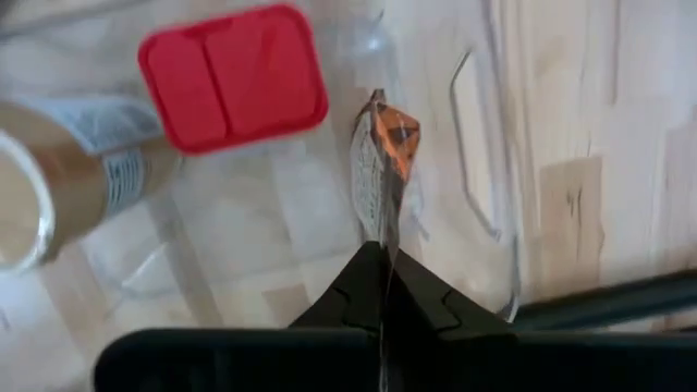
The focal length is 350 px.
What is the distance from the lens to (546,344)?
3.5cm

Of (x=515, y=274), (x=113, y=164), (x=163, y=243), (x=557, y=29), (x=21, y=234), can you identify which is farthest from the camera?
(x=515, y=274)

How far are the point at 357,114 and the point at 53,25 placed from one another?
0.178 m

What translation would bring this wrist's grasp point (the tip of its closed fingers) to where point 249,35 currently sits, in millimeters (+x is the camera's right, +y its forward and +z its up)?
(-46, 18, 77)

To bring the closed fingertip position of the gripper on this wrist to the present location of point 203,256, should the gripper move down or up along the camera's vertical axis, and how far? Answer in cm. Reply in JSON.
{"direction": "down", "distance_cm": 2.3}

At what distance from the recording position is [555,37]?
21.8cm

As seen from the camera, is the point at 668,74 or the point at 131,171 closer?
the point at 131,171

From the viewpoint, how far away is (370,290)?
7.3 centimetres

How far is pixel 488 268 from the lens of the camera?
26.4 centimetres

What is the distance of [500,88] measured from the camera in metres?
0.225

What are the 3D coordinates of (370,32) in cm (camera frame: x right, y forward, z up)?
(1.3, 21.0, 9.8)

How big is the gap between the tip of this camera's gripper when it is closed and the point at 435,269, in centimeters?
16.5

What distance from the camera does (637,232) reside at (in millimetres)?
263

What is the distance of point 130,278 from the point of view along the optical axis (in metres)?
0.247

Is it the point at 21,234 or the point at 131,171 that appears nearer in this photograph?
the point at 21,234

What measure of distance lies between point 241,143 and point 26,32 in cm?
16.3

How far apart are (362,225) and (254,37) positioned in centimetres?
14.9

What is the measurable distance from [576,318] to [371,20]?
0.260m

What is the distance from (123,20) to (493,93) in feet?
0.735

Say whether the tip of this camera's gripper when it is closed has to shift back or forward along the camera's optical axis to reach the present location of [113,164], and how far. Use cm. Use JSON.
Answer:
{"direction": "forward", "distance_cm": 3.8}

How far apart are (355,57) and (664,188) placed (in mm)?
241

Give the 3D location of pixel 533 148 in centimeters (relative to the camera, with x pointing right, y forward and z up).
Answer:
(12.5, 23.8, 3.3)

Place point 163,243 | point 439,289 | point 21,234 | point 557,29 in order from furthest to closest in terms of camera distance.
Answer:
point 163,243, point 557,29, point 21,234, point 439,289

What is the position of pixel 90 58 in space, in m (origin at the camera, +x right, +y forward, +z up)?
(-0.149, 0.202, 0.080)

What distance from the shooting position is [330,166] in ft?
0.763

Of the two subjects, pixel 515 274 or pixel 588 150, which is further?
pixel 515 274

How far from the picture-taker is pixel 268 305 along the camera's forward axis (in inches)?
10.28
